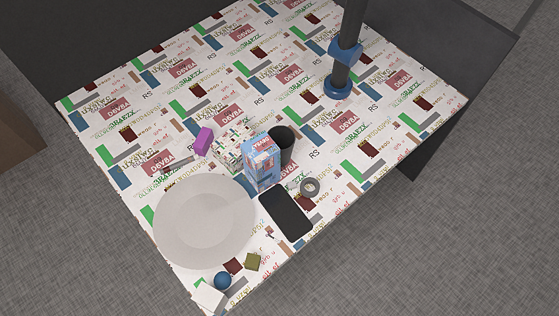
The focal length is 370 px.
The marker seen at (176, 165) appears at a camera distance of 1.05 m.
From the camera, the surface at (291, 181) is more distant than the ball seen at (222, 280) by 0.15 m.
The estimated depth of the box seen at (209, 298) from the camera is 0.81 m.
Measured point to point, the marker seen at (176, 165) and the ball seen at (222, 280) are 0.35 m apart.
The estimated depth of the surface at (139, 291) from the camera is 1.48 m.
